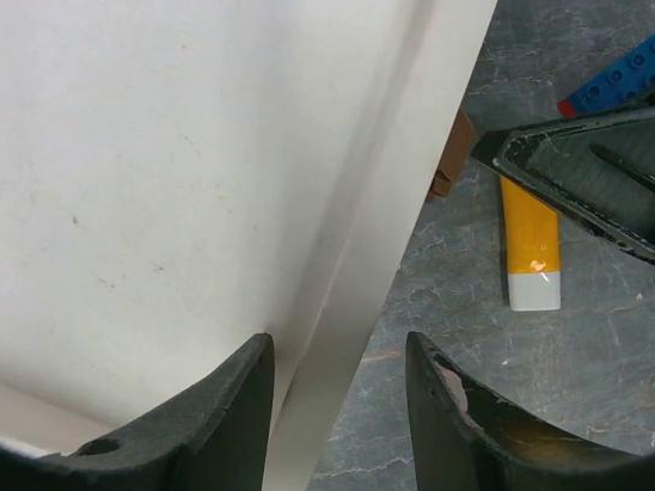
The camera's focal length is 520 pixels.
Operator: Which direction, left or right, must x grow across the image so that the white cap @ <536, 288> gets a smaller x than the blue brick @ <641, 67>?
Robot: right
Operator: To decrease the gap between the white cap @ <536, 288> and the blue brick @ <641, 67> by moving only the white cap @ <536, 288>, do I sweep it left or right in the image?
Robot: right
